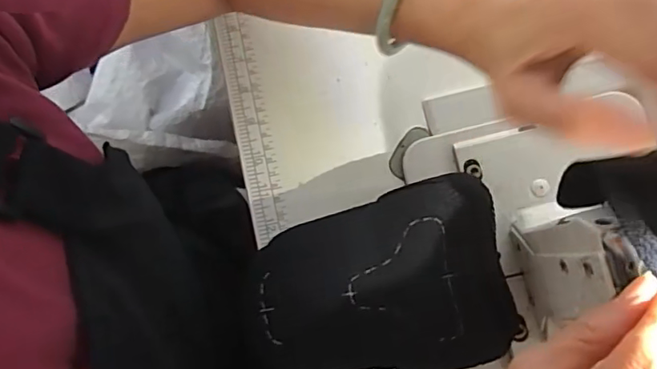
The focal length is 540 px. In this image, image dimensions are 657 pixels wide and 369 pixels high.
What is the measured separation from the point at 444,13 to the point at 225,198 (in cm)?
34.9

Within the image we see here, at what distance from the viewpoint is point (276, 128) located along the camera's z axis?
402 millimetres

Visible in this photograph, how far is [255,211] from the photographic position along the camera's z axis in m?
0.392

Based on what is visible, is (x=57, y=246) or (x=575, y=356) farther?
(x=57, y=246)

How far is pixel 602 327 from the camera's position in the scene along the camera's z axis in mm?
194

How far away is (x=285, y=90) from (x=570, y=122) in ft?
0.820

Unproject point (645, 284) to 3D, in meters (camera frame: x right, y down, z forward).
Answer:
(0.115, 0.036, 0.189)

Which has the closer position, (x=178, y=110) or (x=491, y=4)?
(x=491, y=4)

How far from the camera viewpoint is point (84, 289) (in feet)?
0.818

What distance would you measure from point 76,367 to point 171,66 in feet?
1.378

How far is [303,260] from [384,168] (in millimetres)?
116

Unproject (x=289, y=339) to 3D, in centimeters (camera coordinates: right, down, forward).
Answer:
(-2.2, 8.8, 30.5)

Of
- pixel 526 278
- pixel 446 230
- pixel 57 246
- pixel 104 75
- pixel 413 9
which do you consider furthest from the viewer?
pixel 104 75

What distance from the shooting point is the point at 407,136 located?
40.1 centimetres

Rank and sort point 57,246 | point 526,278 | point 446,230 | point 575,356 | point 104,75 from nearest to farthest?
point 575,356 < point 57,246 < point 446,230 < point 526,278 < point 104,75

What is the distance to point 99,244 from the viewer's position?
0.852 feet

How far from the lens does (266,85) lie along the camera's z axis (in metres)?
0.410

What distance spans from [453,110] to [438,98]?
0.015 m

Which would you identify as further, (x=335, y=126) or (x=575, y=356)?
(x=335, y=126)

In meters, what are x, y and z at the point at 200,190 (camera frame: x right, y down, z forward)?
(-0.132, 0.007, 0.559)

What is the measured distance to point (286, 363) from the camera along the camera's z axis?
30.7 centimetres

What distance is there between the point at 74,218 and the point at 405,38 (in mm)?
187

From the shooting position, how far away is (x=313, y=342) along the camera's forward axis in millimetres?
306
